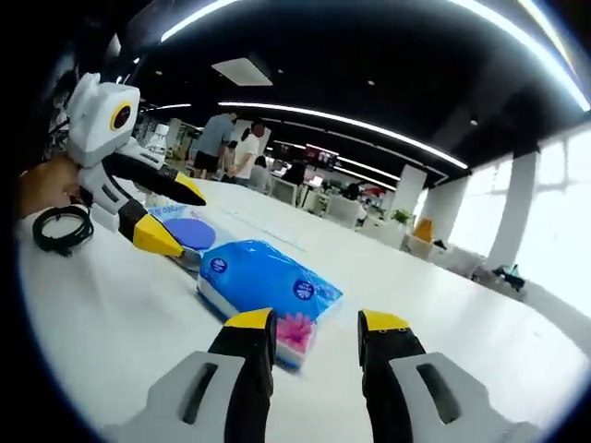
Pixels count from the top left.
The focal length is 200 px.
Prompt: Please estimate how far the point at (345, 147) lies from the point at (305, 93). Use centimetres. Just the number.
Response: 202

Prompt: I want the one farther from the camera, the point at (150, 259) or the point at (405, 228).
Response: point at (405, 228)

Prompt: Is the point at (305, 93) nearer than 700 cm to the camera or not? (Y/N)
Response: Y

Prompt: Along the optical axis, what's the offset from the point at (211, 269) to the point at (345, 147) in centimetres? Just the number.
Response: 496

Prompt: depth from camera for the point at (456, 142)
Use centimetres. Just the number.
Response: 307

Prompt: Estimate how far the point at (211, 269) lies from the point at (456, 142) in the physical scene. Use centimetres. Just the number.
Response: 462

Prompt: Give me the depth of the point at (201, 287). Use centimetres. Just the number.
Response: 17

